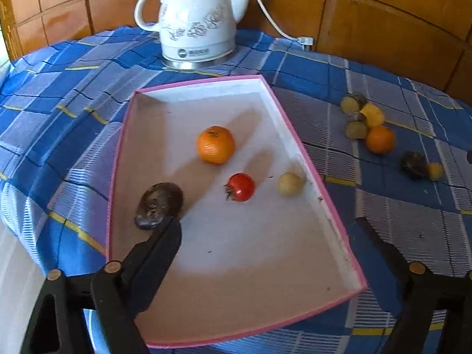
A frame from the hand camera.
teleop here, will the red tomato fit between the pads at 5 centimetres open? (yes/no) yes
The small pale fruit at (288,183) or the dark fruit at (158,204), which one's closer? the dark fruit
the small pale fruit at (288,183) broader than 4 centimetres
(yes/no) no
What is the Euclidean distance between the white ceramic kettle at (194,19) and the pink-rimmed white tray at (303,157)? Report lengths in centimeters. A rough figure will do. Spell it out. twenty-nine centimetres
